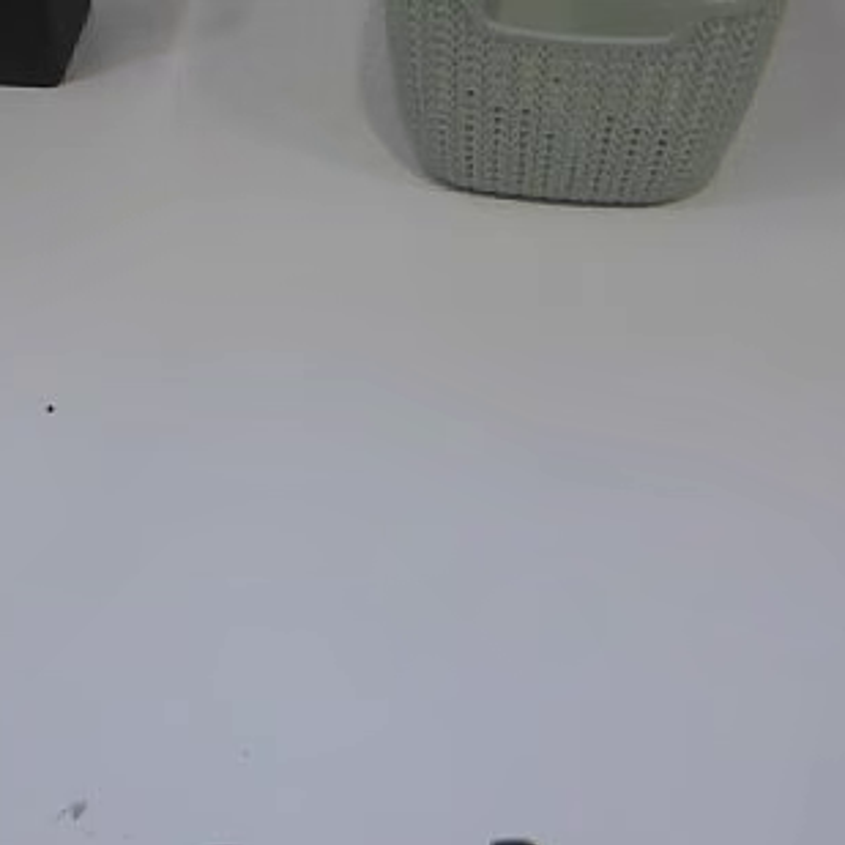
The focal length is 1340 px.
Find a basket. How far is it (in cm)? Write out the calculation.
Location: (586, 99)
Opposite edges: (400, 103), (750, 103)
Apparent span = 750 - 400 = 350 px
Actual span ≈ 13.1 cm
Depth = focal length · actual span / apparent span = 1340 · 13.1 / 350 = 50.2 cm
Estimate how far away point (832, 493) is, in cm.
44.1
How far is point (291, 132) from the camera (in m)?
0.565
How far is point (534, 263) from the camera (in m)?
0.513
